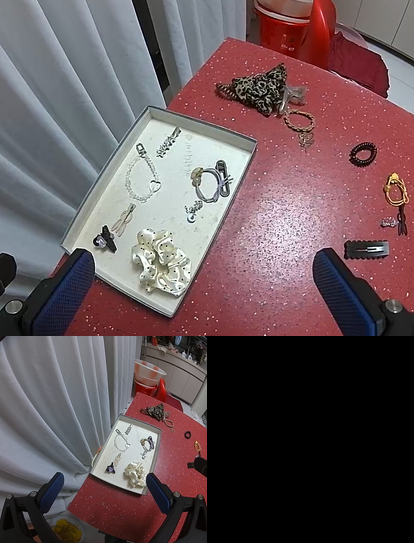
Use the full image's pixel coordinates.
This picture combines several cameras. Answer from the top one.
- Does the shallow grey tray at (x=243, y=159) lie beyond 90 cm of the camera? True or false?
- False
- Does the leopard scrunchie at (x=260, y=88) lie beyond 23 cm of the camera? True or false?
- True
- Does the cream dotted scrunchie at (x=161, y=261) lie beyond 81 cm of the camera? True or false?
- False
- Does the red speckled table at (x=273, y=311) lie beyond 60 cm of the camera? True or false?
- False
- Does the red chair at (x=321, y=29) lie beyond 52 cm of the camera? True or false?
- True
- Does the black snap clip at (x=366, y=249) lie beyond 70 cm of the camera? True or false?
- False
